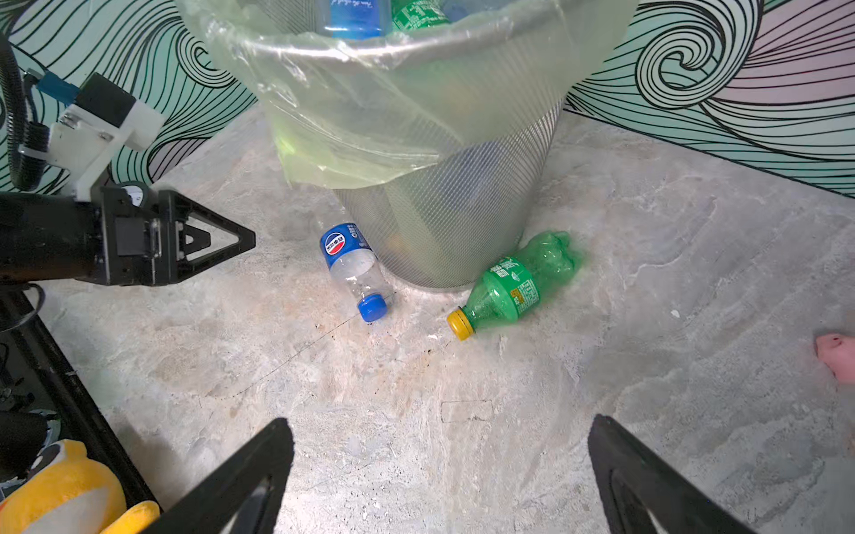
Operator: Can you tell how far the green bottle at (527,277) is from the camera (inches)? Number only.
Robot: 12.2
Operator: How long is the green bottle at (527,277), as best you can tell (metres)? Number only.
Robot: 0.161
